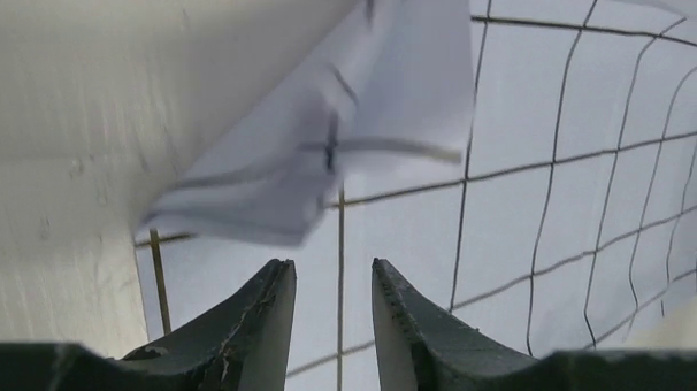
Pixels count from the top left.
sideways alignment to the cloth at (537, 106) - right 12.2 cm
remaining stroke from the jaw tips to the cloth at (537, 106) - 14.1 cm
